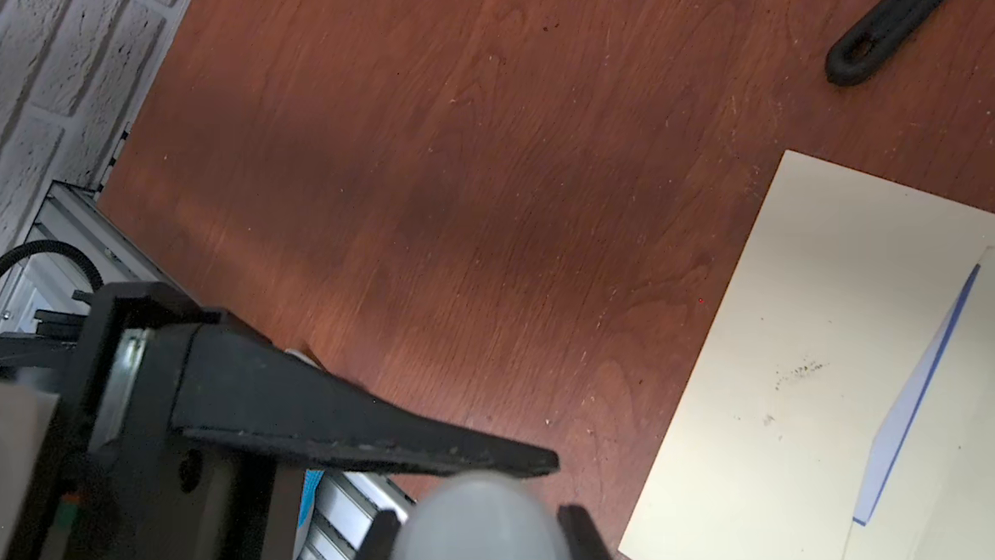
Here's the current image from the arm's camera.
Is the flat envelope lost if only the left half of the frame is kept? yes
To shove the letter toward the middle of the image, which side of it do you press on, left or right? right
